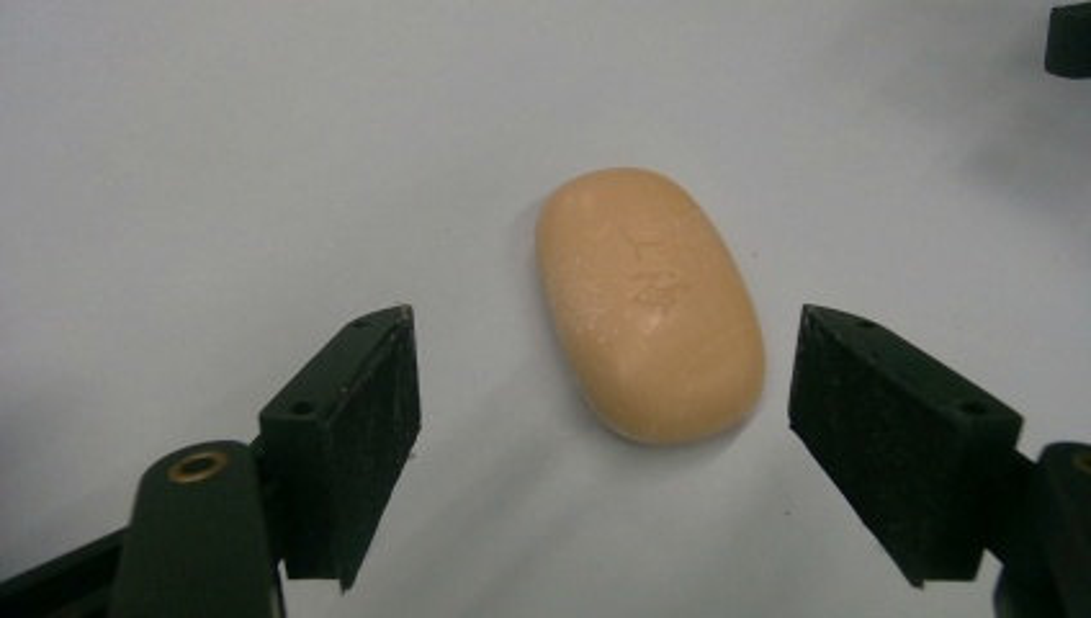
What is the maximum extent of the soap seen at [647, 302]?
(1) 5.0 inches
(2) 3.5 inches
(2) 3.5 inches
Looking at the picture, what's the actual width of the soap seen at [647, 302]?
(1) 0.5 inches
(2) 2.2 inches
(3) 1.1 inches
(2) 2.2 inches
